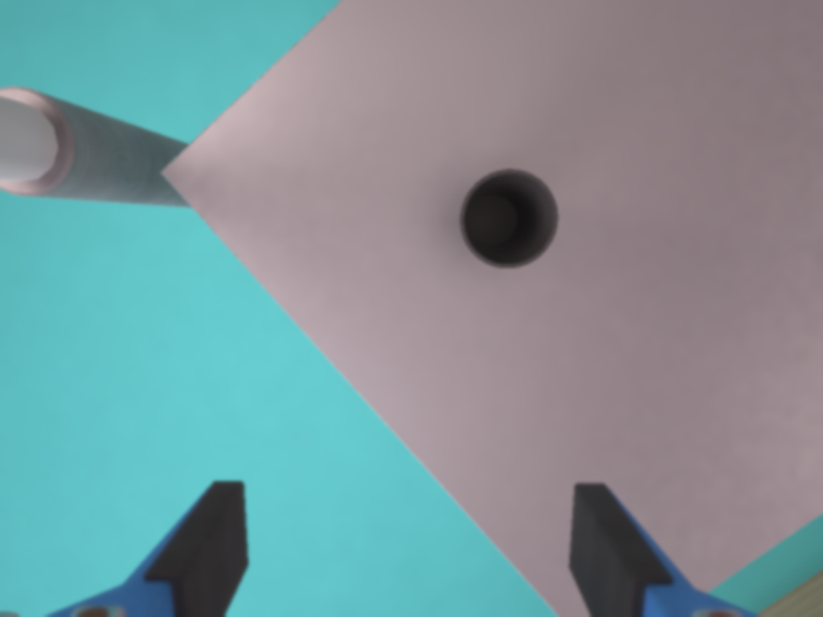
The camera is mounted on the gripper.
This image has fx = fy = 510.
how much further forward from the jaw tips to the cup near (x=508, y=219)
Give it in centimeters.
Answer:
36.1
Align with point (x=338, y=140): left or right?
Answer:
left
How far must the end effector move forward until its tips are level with point (x=515, y=315), in centimeters?
Answer:
36.4
